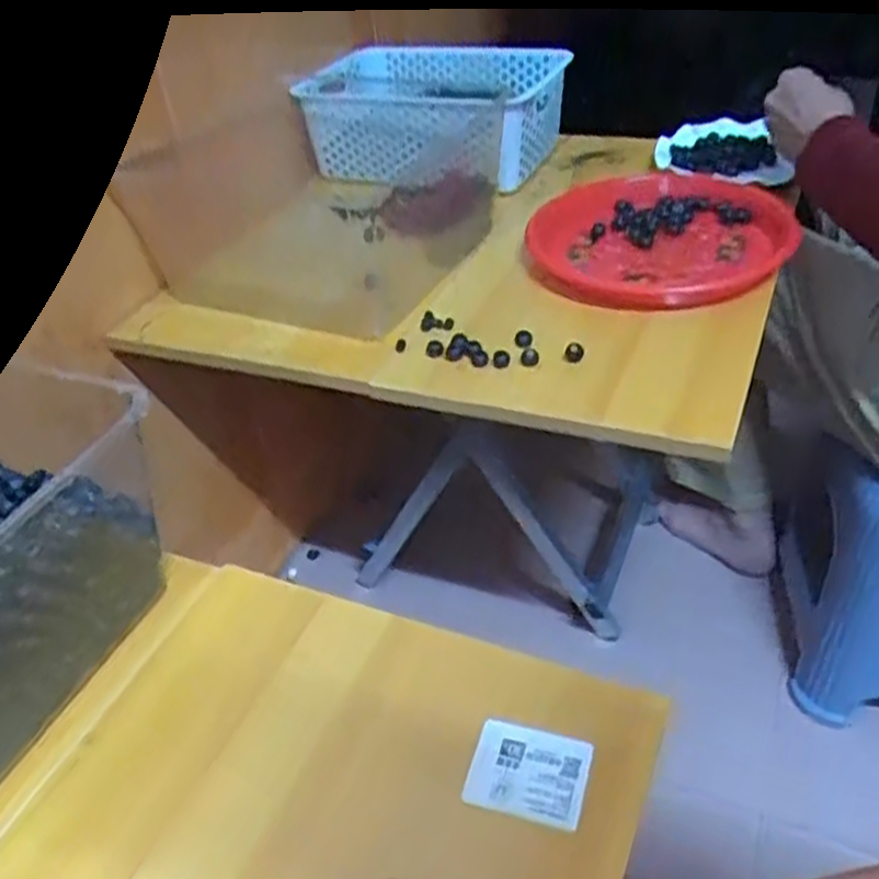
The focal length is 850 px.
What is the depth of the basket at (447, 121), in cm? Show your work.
Endpoints: (289, 92), (562, 96)
Actual size ~ 34.0 cm
Size in pixels = sqrt((562 - 289)**2 + (96 - 92)**2) = 273 px
Depth = focal length * actual size / size in pixels = 850 * 34.0 / 273 = 105.9 cm
